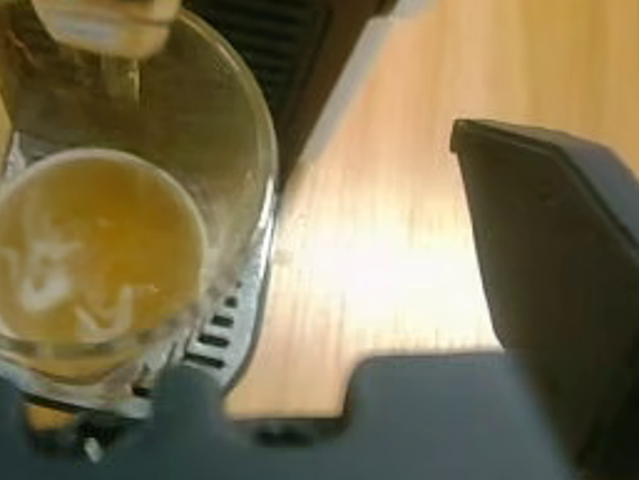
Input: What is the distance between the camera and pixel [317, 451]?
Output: Pixel [317, 451] is at a depth of 5.3 cm.
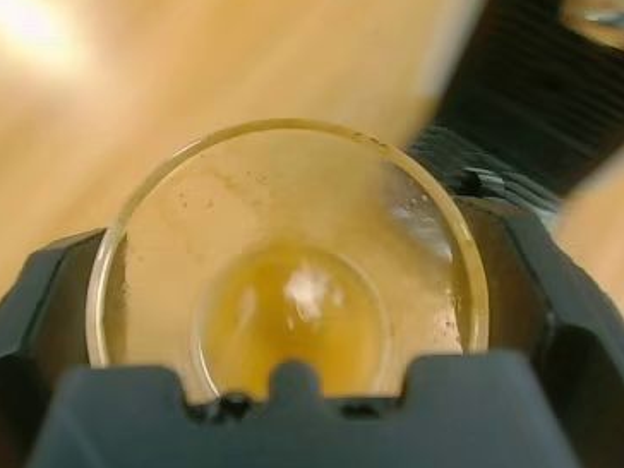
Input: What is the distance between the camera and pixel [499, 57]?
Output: Pixel [499, 57] is at a depth of 22.1 cm.
